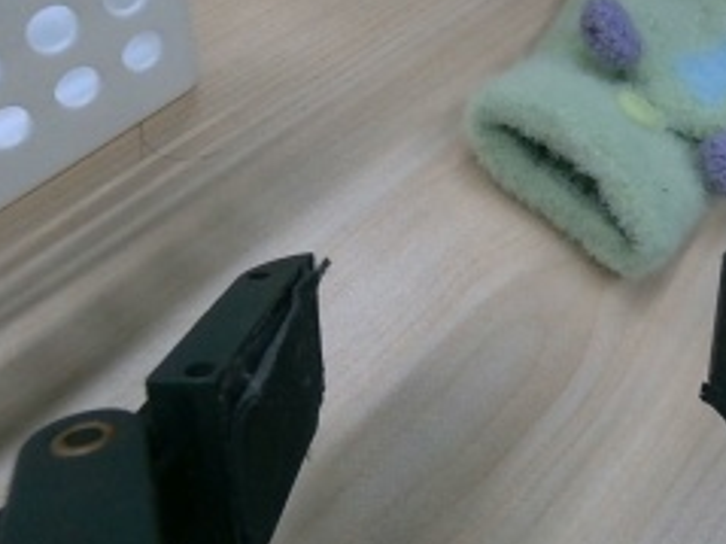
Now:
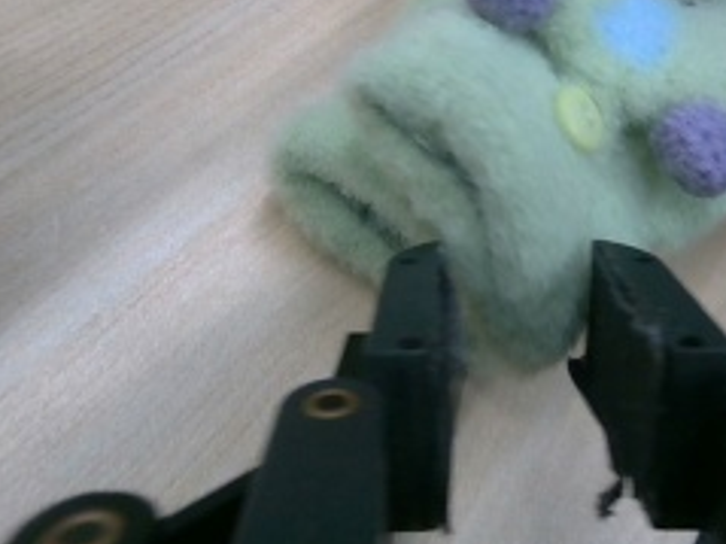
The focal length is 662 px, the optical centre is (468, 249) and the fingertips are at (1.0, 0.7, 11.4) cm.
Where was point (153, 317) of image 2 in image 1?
[381, 229]
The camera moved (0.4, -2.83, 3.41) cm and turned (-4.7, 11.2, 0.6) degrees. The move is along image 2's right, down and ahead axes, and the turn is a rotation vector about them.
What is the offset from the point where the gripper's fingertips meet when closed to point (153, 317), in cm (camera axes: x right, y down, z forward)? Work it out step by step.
Match in image 1: (381, 229)
Lens distortion: small
Without the rotation = (381, 229) rotated by (4.7, -11.2, -0.6) degrees = (243, 174)
Parallax in y = 174 - 317 = -143 px
Pixels from centre = 174 - 249 = -75 px
Depth = (focal length × move down - pixels from centre × move ahead) / parallax = (662 × (-2.83) - (-75) × 3.41) / (-143) = (-1873.46 - (-255.75)) / (-143) = -1617.71 / (-143) = 11.3 cm
Right of the camera = (x - centre x) × depth / focal length = (153 - 468) × 11.3 / 662 = -5.4 cm
Down from the camera = (y - centre y) × depth / focal length = (317 - 249) × 11.3 / 662 = 1.2 cm
Offset = (right, down, depth) - fingertips = (-5.4, 1.2, 11.3) - (1.0, 0.7, 11.4) = (-6.4, 0.5, -0.1) cm
Between the fingers? no
